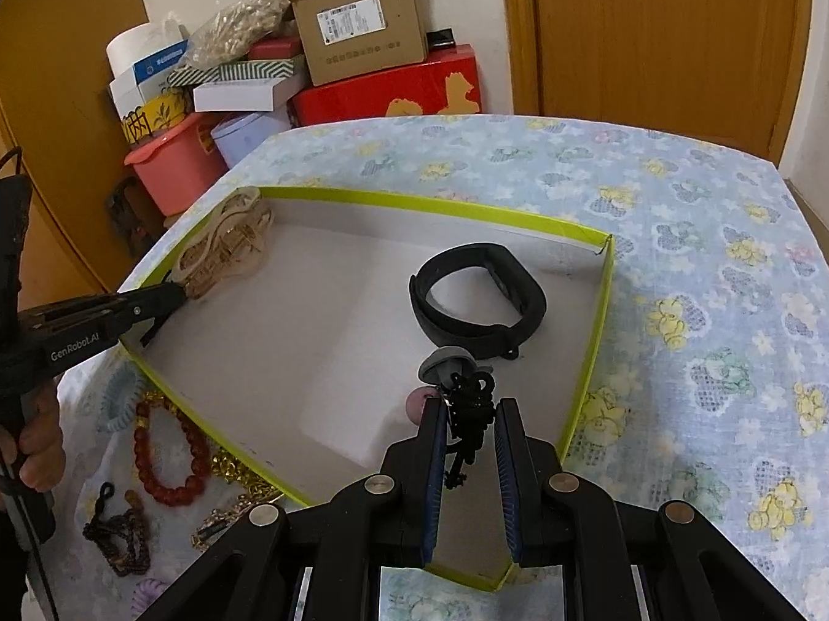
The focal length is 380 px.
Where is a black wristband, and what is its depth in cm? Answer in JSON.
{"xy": [485, 340], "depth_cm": 15.1}
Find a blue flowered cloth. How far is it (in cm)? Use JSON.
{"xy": [727, 398], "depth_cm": 13.6}
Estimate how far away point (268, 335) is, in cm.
18.8
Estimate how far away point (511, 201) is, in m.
0.24
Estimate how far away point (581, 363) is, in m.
0.16
